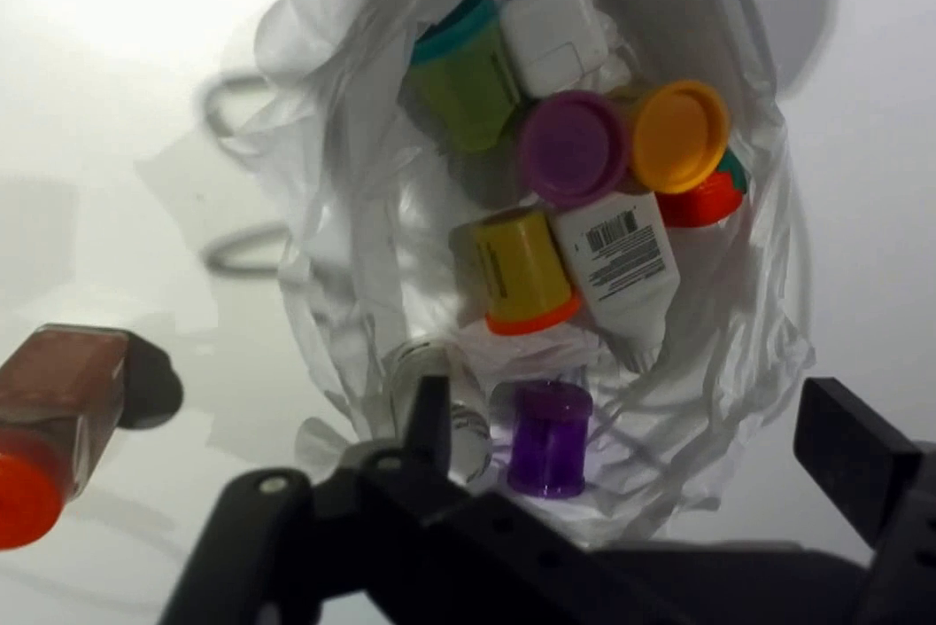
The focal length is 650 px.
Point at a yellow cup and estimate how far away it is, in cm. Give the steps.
Position in the image: (523, 266)
Edges: (500, 214), (539, 330)
Span in pixels = sqrt((539 - 500)^2 + (330 - 214)^2) = 122 px
Real span: about 6.1 cm
Distance from the camera = focal length * real span / span in pixels = 650 * 6.1 / 122 = 32.5 cm
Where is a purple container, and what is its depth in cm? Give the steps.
Position in the image: (549, 447)
Edges: (544, 497), (554, 381)
Span in pixels = sqrt((554 - 544)^2 + (497 - 381)^2) = 116 px
Real span: about 6.5 cm
Distance from the camera = focal length * real span / span in pixels = 650 * 6.5 / 116 = 36.4 cm
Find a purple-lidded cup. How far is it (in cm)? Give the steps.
Position in the image: (575, 148)
Edges: (567, 91), (579, 205)
Span in pixels = sqrt((579 - 567)^2 + (205 - 91)^2) = 115 px
Real span: about 5.0 cm
Distance from the camera = focal length * real span / span in pixels = 650 * 5.0 / 115 = 28.3 cm
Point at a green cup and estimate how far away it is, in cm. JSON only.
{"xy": [470, 89], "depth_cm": 28.2}
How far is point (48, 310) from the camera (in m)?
0.314
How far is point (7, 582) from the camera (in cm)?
36.8
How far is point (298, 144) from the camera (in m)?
0.225
